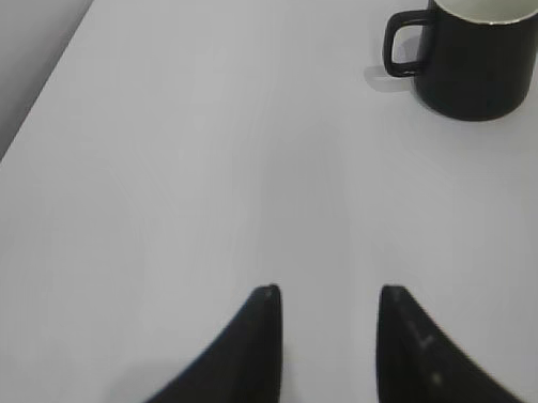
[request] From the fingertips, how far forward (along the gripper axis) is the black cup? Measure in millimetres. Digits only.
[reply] 275
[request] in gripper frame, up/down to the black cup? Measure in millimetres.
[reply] up by 38
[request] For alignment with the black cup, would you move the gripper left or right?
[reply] right
